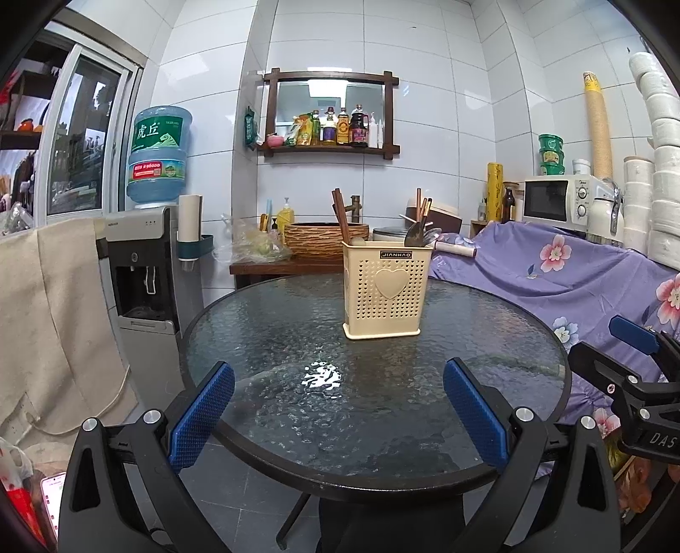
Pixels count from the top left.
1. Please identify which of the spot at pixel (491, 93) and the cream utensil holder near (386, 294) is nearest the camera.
It looks like the cream utensil holder near (386, 294) is nearer.
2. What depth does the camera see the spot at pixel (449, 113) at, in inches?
Estimated at 49.8 in.
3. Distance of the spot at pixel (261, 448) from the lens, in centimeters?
20.5 cm, roughly.
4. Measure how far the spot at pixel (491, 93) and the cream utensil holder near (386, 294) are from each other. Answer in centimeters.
About 183.6 cm apart.
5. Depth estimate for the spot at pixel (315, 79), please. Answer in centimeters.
Its depth is about 116.2 cm.
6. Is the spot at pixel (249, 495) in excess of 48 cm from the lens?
yes
